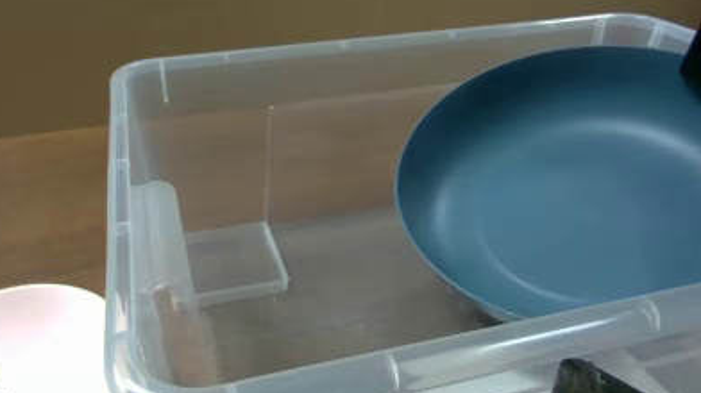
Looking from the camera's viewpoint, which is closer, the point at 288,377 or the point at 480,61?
the point at 288,377

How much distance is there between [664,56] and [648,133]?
0.045 meters

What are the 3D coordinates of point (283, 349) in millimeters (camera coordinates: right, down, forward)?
(-40, 88, 336)

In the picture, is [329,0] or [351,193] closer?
[351,193]

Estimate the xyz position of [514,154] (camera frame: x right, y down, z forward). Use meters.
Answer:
(0.100, -0.026, 0.376)

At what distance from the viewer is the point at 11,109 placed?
1.764 ft

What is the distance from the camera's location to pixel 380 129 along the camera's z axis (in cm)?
42.3

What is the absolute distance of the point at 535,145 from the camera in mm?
376

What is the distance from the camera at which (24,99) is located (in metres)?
0.536

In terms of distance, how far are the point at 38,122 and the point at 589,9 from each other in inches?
24.57

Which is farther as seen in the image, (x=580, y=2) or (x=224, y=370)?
(x=580, y=2)

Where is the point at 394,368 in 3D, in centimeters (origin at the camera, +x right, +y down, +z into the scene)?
(1.1, 4.5, 15.4)

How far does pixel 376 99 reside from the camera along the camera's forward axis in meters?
0.411

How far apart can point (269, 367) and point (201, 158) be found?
149 mm

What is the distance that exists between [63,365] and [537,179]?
0.954 ft

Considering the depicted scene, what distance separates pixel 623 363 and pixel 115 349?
17.3cm

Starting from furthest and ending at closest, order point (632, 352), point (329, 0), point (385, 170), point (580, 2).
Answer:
point (580, 2), point (329, 0), point (385, 170), point (632, 352)

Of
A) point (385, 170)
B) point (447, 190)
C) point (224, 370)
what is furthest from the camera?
point (385, 170)

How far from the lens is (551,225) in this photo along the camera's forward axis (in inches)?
13.53

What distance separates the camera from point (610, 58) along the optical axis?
0.369 meters

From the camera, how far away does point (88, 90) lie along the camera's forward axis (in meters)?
0.554

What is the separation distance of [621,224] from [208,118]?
0.253 m

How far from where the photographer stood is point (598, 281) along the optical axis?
1.048 ft
